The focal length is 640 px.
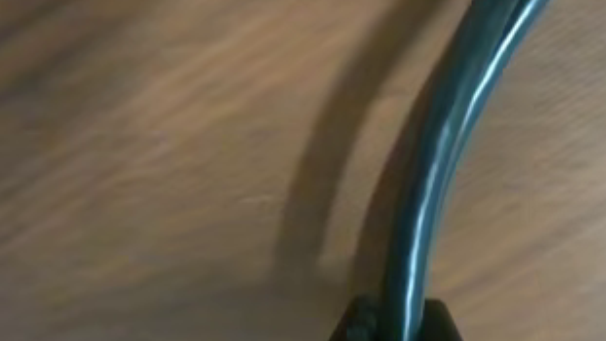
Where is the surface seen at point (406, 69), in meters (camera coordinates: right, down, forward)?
(0.017, -0.017, 0.102)

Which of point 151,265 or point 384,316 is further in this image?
point 151,265

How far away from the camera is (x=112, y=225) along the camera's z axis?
11.6cm

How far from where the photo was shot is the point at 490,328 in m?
0.101

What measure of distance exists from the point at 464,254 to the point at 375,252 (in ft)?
0.048

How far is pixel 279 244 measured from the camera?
10.9 centimetres

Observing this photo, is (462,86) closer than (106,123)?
Yes

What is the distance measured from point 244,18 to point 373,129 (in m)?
0.029

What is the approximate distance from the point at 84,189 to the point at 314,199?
0.133ft

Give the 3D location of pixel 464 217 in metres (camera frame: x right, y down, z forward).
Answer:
(0.026, 0.008, 0.101)

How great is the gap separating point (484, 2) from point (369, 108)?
2.5 cm

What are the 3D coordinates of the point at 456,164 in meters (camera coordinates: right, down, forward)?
(0.025, -0.001, 0.099)

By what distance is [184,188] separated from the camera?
11.3cm

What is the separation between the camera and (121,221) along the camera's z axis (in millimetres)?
116

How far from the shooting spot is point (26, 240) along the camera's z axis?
0.395ft

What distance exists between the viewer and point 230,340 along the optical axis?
0.366ft

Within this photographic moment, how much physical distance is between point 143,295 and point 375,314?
0.144 ft

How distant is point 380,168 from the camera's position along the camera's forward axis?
104mm

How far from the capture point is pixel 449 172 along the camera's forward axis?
0.318 feet

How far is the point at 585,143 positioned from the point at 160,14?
7.5 cm
